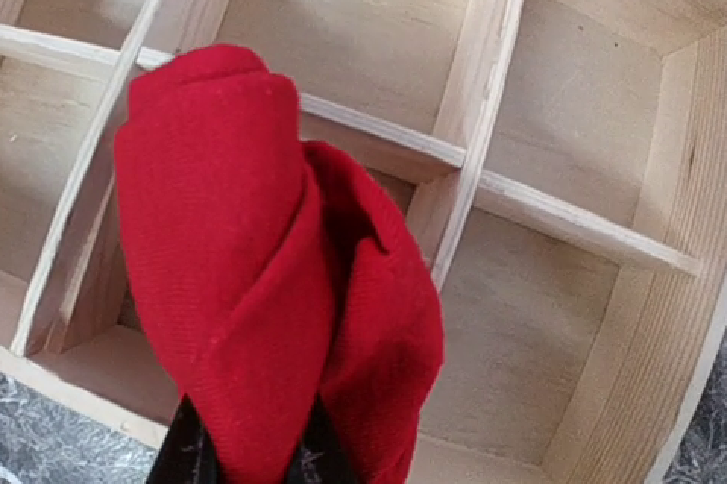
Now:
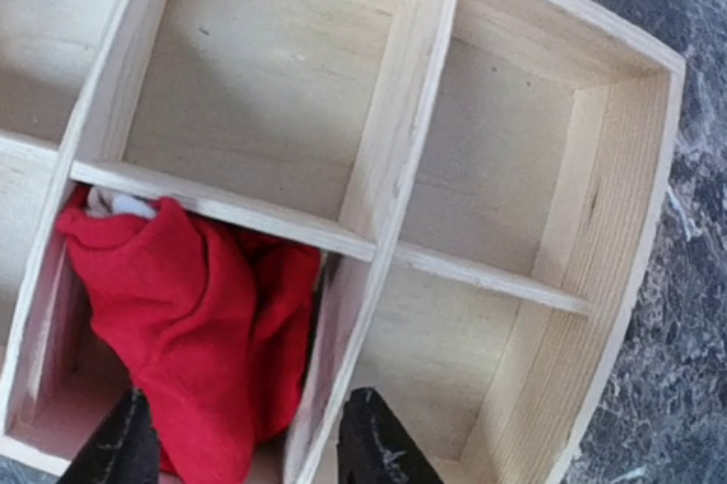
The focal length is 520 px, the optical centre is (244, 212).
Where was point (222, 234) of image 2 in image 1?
moved
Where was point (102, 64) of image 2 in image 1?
moved
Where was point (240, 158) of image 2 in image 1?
hidden
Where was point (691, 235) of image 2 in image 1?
out of view
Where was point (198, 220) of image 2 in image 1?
moved
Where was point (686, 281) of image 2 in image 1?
out of view
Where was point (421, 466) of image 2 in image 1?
on the gripper
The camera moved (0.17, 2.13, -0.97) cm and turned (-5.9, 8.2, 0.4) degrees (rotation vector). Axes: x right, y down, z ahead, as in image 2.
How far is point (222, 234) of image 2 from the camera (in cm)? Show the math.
Match in image 1: it moved, so can't triangulate
Depth: about 11.8 cm
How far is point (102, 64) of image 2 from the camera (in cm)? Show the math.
Match in image 1: it moved, so can't triangulate
Depth: about 11.0 cm
